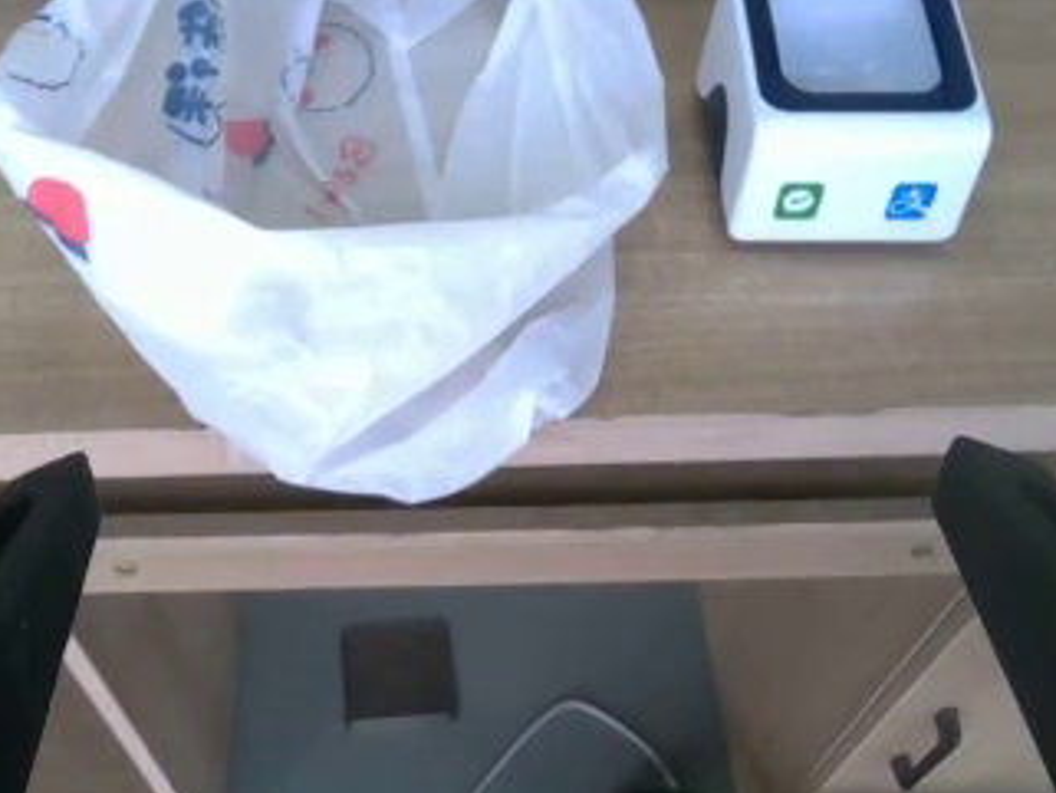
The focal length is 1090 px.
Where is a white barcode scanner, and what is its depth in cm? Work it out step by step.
Pixel: (840, 80)
Edge pixels: (702, 97), (985, 97)
Span in the image = 985 − 702 = 283 px
Actual span ≈ 11.0 cm
Distance = focal length × actual span / span in the image = 1090 × 11.0 / 283 = 42.4 cm
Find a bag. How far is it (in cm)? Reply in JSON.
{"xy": [320, 116], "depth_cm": 50.2}
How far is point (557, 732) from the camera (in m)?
1.093
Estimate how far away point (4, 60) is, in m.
0.357
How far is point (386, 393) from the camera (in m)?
0.368
